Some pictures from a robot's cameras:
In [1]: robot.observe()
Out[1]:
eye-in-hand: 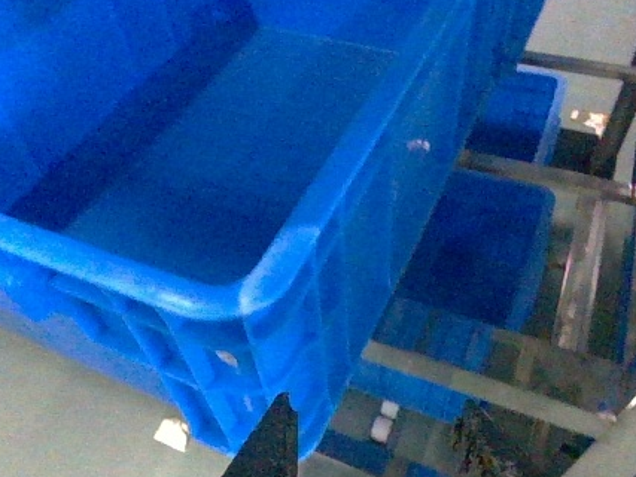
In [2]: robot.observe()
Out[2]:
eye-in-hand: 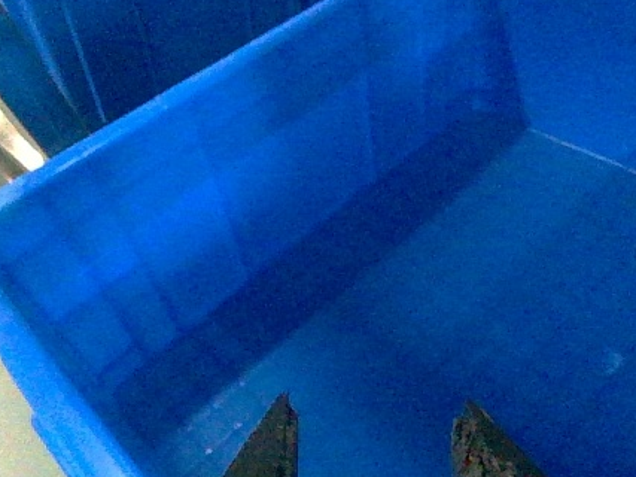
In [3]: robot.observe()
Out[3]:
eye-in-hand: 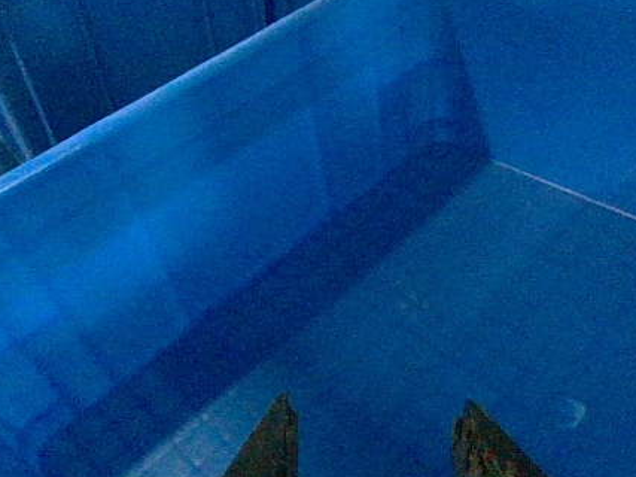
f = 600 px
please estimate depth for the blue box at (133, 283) 35.1 cm
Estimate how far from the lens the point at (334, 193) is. 45.5 cm
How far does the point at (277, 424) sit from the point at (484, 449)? 3.0 cm
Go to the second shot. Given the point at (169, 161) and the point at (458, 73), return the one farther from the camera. the point at (458, 73)
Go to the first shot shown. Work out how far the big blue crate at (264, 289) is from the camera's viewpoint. 20.7 cm
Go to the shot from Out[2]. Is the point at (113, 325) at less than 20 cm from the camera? no
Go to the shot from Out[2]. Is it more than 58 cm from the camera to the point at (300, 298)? no
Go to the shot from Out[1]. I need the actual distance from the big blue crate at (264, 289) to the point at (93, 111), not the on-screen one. 39.7 cm
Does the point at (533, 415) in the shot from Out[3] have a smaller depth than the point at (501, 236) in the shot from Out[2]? yes
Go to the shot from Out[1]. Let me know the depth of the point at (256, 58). 60.3 cm
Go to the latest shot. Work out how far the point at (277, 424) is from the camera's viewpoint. 8.7 cm
